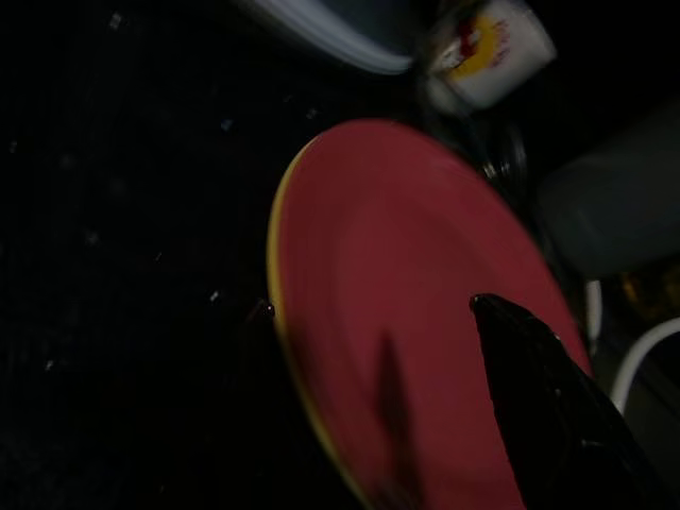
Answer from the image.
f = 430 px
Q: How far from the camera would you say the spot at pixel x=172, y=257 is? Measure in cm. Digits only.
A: 14.6
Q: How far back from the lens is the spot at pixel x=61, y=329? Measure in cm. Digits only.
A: 11.7
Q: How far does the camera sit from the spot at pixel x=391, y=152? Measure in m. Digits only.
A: 0.229
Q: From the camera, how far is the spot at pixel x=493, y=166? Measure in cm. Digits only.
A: 35.0
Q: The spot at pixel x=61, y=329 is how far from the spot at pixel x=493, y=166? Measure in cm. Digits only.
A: 32.0
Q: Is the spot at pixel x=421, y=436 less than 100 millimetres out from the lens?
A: No.
